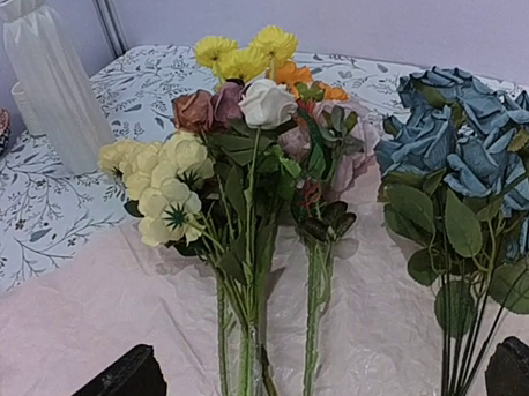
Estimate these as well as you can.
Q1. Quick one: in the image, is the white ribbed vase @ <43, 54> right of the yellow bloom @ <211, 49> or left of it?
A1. left

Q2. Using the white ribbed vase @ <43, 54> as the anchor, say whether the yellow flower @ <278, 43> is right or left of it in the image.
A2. right

